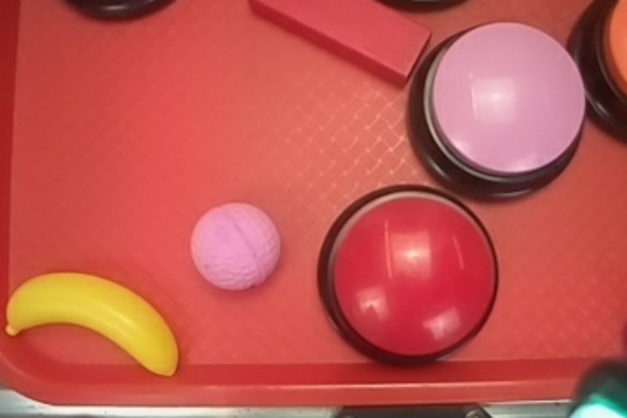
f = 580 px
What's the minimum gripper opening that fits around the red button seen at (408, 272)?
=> About 7.9 cm.
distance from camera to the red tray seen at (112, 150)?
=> It's about 28.2 cm away.
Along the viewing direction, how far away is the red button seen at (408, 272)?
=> 24.5 cm.
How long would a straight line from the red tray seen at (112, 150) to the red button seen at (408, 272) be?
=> My estimate is 15.9 cm.
